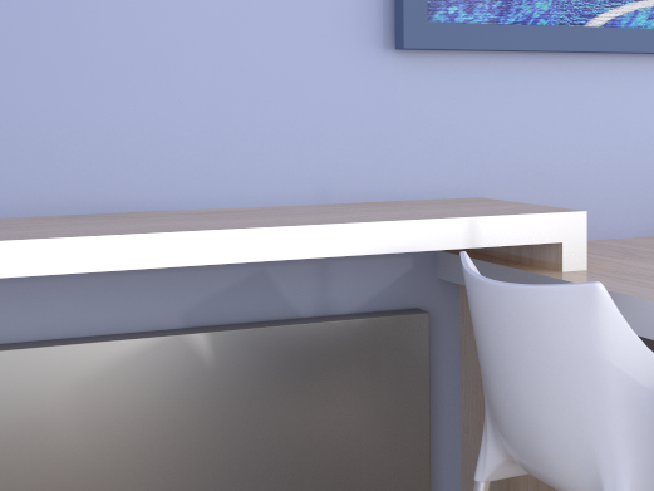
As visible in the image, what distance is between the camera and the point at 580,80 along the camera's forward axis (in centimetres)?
276

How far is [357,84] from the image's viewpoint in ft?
8.36

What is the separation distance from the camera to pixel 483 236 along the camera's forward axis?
2183 mm

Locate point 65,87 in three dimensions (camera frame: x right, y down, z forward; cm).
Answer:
(-54, -33, 232)

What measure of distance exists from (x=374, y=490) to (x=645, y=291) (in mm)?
891

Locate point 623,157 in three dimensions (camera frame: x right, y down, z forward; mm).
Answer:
(764, -226, 2826)

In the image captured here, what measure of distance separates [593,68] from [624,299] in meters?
0.99

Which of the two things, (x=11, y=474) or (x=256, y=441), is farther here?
(x=256, y=441)

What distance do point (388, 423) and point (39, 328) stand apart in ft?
2.63

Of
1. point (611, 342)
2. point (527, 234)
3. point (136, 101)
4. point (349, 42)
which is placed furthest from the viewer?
point (349, 42)

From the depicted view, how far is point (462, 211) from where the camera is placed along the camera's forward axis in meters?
2.30

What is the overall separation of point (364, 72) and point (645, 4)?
2.50ft

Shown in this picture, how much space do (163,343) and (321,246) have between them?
1.62 feet

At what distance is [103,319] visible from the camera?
7.88 feet

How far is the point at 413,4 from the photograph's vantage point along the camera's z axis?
250 cm

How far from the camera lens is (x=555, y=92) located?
2735mm

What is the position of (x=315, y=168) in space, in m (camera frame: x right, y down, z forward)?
(-0.03, -0.17, 2.53)

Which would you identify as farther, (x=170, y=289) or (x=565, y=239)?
(x=170, y=289)

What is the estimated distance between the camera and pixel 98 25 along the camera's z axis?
91.9 inches

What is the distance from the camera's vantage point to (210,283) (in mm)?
2476

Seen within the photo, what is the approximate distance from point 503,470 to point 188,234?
720 mm

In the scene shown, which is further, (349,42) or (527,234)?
(349,42)

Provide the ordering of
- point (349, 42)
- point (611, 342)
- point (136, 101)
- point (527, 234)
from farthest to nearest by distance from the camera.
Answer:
point (349, 42), point (136, 101), point (527, 234), point (611, 342)
